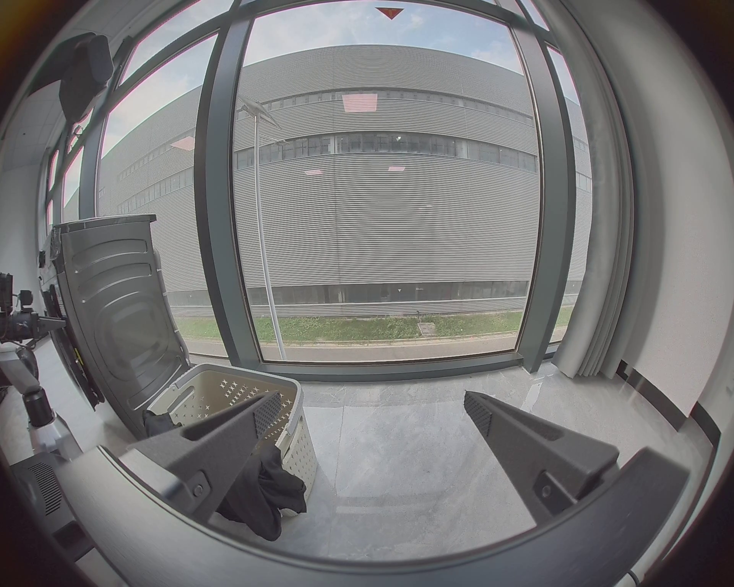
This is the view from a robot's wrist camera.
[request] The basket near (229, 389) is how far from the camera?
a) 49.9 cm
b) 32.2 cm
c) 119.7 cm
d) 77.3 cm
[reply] a
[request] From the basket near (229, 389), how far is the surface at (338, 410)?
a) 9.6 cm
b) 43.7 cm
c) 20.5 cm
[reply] b
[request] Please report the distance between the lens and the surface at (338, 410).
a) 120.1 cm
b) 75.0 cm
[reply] b
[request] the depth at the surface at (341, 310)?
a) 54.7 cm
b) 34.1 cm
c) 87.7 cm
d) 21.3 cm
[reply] c
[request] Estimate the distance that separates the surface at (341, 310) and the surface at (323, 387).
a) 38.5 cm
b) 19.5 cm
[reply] a
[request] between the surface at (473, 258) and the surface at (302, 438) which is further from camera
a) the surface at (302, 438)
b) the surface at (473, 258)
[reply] b
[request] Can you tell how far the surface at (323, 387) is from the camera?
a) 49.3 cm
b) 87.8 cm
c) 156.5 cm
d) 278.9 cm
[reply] b
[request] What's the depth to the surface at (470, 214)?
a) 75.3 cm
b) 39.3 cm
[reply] a
